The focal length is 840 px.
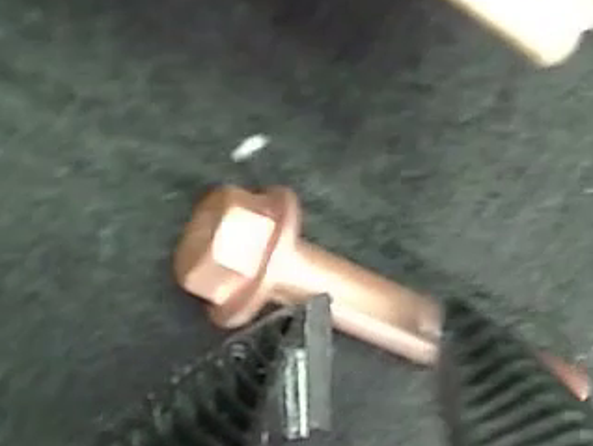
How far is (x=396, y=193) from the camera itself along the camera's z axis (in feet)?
0.394

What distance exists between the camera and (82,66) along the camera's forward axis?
116mm

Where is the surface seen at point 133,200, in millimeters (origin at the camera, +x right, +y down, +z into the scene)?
(-23, -3, 123)

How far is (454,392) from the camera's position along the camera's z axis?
0.109 m

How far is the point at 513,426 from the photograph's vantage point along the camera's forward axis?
0.326ft

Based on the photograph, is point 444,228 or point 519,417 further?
point 444,228

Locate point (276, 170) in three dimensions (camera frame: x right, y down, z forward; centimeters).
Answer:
(-0.3, -0.7, 12.1)

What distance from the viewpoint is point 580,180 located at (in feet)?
0.386

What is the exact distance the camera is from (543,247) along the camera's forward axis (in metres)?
0.123

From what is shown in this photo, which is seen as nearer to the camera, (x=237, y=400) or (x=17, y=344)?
(x=237, y=400)

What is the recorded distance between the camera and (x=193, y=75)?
0.115 metres

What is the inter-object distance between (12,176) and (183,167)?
0.076ft

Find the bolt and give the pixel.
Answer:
[344, 295]

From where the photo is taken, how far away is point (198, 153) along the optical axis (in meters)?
0.120

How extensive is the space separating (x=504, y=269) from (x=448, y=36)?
0.037 metres

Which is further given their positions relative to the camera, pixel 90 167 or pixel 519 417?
pixel 90 167

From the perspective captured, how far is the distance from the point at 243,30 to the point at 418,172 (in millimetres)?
31
